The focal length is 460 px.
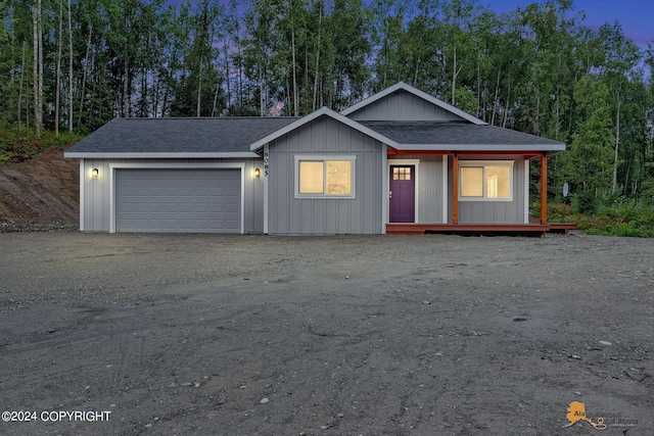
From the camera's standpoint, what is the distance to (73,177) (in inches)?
810

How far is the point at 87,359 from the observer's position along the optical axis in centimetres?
312

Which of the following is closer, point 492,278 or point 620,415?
point 620,415

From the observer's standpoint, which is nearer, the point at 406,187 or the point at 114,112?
the point at 406,187

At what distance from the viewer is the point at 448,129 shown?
571 inches

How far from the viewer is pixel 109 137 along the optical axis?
1516 cm

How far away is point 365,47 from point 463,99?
7.72 meters

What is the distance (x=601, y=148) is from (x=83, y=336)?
29322 millimetres

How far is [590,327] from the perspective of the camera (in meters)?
3.84

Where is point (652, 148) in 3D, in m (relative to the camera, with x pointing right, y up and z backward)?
(25.16, 5.37, -35.50)

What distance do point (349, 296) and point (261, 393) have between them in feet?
8.36

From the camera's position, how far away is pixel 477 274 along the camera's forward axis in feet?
21.4

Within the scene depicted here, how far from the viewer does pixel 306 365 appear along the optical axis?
9.90 feet

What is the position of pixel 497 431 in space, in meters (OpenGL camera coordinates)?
(0.80, -1.01, -2.16)

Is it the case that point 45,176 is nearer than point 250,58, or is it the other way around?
point 45,176

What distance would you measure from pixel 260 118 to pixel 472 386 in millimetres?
15598

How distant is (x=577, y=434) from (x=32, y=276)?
6.76 meters

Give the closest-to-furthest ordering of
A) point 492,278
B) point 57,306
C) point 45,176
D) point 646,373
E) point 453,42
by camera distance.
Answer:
point 646,373
point 57,306
point 492,278
point 45,176
point 453,42

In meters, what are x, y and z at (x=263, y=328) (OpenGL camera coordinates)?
(-0.53, -0.92, -3.83)

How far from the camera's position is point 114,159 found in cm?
1408

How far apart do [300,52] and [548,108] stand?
18.5 m

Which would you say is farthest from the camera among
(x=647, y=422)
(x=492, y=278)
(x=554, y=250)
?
(x=554, y=250)

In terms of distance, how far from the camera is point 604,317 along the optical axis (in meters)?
4.16
